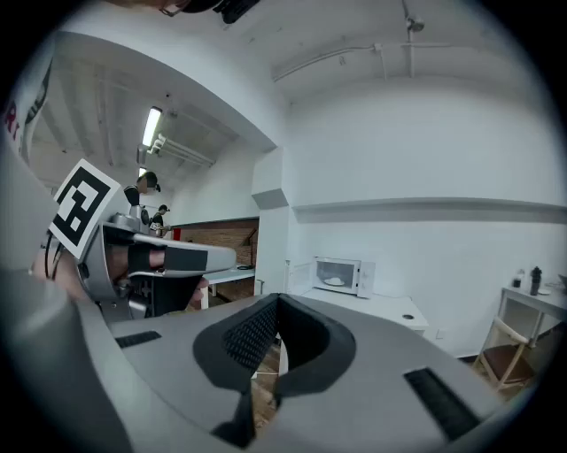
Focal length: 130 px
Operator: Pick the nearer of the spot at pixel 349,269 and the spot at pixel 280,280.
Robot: the spot at pixel 349,269
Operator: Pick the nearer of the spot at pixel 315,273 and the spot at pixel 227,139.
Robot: the spot at pixel 315,273
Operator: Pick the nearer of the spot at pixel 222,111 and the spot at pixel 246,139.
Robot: the spot at pixel 222,111
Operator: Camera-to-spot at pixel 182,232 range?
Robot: 3.38 m
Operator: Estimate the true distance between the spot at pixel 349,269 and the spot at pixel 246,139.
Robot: 1.58 m
